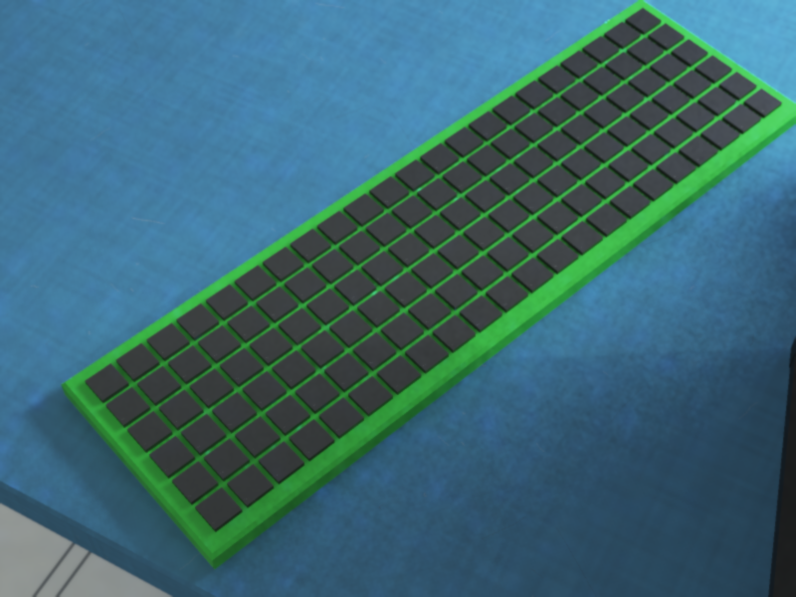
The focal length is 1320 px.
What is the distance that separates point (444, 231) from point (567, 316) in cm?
8.2

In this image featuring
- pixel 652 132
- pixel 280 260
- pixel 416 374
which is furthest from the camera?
pixel 652 132

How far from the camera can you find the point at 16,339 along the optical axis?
708 mm

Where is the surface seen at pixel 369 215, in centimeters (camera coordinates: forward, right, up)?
(73.3, -1.6, 4.6)

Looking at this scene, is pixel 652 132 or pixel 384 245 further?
pixel 652 132

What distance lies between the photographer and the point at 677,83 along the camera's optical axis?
78.9 cm

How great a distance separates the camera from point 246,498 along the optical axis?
0.631m

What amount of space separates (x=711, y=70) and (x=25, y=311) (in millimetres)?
424

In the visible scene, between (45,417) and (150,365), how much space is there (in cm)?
6.1

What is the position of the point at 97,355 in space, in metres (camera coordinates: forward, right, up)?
(0.701, -0.159, -0.030)

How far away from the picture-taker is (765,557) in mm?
628

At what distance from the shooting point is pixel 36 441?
67.1cm

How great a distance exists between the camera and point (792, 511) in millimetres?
627

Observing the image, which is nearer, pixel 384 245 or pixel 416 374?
pixel 416 374

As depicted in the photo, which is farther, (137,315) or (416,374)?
(137,315)

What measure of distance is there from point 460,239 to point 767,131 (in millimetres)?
198

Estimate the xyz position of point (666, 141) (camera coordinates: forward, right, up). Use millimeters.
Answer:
(763, 155, 90)

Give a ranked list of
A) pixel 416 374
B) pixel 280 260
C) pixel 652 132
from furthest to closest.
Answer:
pixel 652 132
pixel 280 260
pixel 416 374

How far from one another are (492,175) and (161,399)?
0.226 metres

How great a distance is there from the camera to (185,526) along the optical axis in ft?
2.060

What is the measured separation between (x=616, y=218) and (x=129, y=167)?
0.284 m

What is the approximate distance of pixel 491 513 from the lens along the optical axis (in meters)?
0.643

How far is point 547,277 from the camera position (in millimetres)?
706
